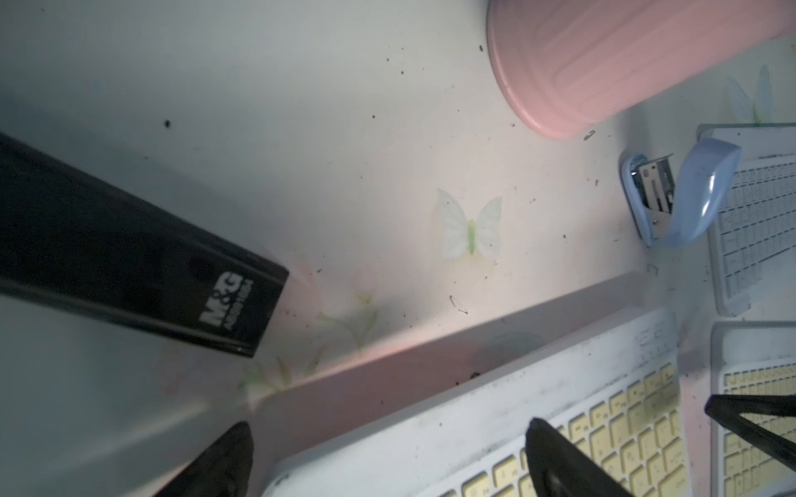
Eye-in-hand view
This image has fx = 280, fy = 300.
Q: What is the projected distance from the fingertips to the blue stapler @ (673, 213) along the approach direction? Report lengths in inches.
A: 4 in
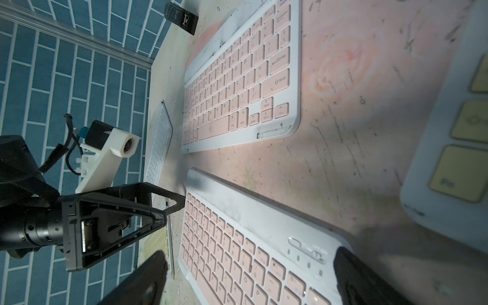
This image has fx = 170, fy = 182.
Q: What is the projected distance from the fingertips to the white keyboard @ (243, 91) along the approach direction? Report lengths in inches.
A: 5 in
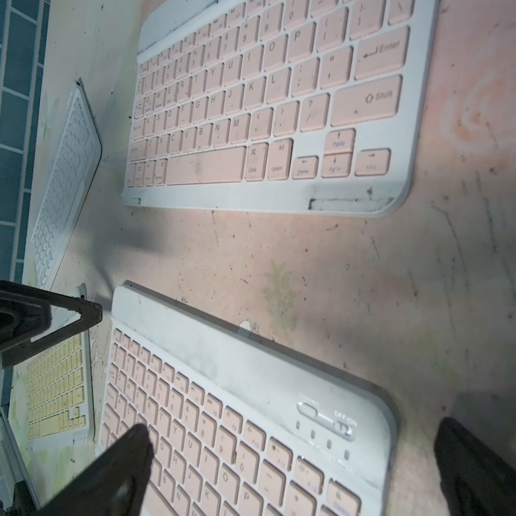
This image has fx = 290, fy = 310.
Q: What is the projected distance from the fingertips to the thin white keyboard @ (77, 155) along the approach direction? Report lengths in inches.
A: 12 in
